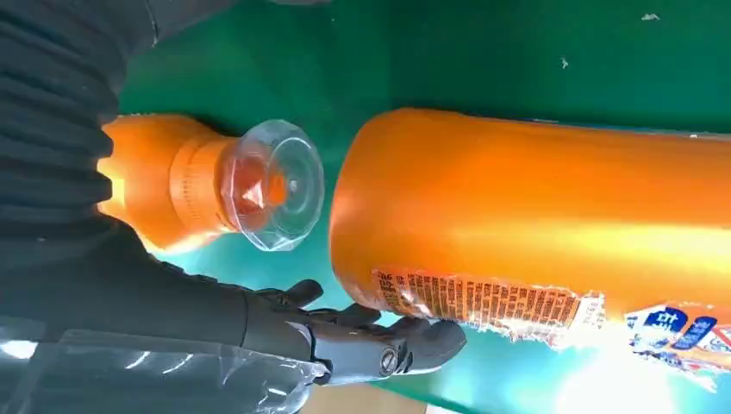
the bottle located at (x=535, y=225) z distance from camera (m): 0.112
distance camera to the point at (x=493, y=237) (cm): 11.7
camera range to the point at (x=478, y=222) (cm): 11.8
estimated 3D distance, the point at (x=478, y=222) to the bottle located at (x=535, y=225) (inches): 0.7
